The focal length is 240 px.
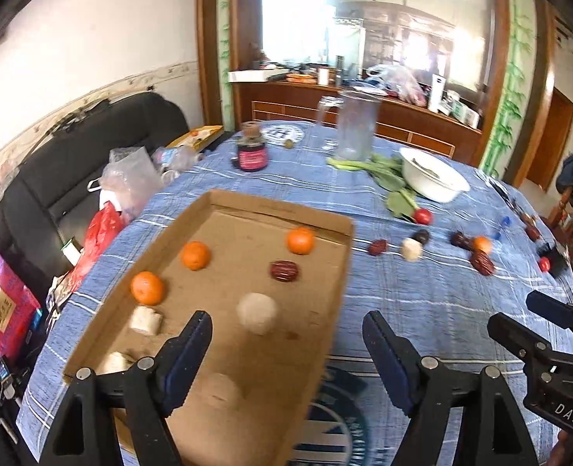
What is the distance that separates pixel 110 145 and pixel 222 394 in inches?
43.79

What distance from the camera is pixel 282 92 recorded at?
979 millimetres

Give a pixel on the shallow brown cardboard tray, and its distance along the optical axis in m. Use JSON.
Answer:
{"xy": [250, 213], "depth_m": 0.319}

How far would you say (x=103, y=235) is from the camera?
0.531 meters

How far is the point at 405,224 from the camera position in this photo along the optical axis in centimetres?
31.7

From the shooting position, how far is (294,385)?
17.0 centimetres

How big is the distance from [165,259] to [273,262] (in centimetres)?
13.3

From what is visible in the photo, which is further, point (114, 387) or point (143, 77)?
point (143, 77)

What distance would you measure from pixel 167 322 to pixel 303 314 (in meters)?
0.138

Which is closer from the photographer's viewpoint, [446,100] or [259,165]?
[259,165]

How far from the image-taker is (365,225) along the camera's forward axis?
324 mm

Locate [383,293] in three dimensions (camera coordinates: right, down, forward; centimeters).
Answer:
(10.8, 6.6, 24.3)

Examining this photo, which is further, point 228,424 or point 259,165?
point 259,165

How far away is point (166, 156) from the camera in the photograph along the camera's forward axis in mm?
886

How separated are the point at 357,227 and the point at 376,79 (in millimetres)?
985

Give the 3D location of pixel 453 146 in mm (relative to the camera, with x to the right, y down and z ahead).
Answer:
(697, -375, 781)

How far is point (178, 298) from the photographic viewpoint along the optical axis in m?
0.230

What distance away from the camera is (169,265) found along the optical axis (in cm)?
26.3
